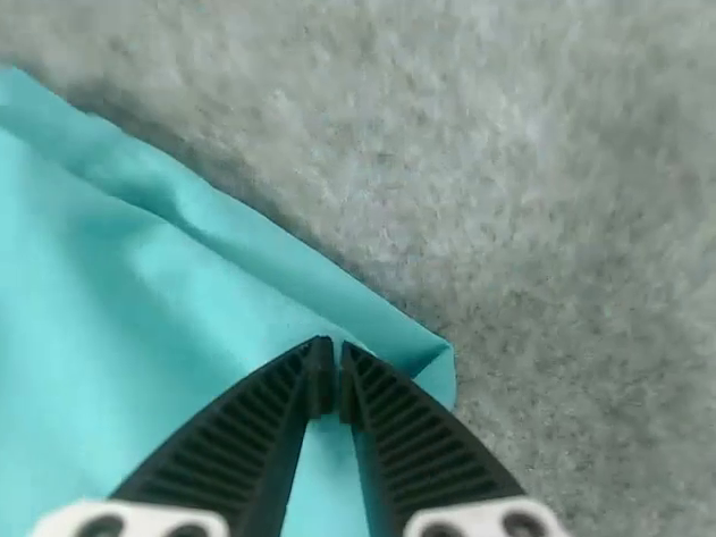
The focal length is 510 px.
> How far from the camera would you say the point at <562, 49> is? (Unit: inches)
Around 6.2 inches
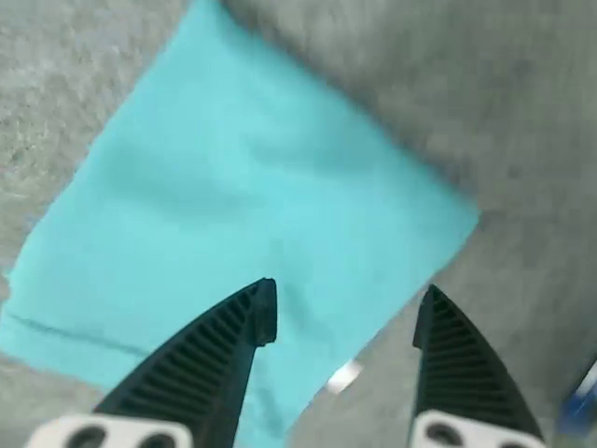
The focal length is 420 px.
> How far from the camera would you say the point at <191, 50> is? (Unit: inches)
Around 7.3 inches
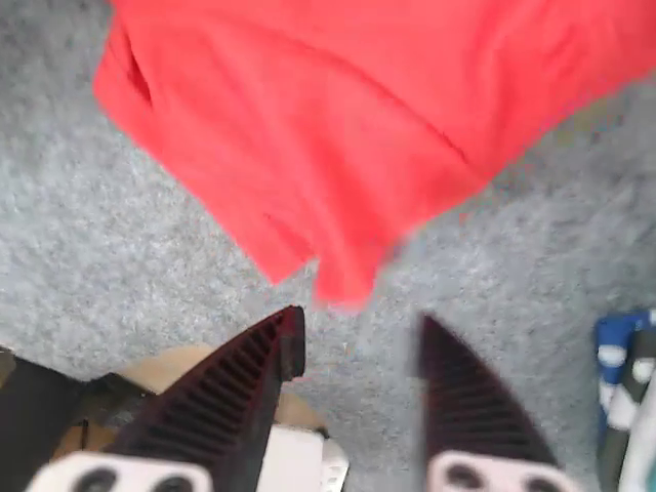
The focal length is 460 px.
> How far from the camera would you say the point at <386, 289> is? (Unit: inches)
Around 8.1 inches
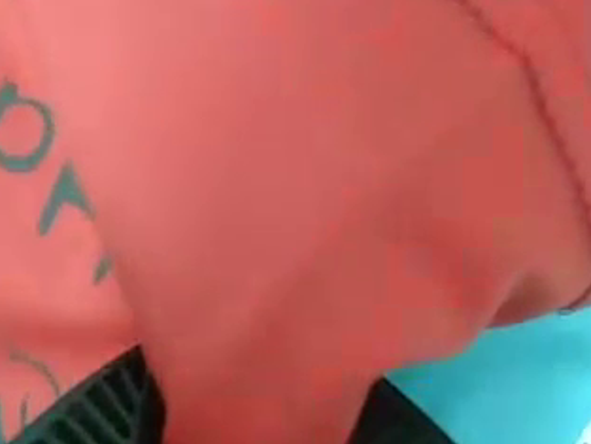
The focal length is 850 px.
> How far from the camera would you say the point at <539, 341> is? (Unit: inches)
Around 8.5 inches
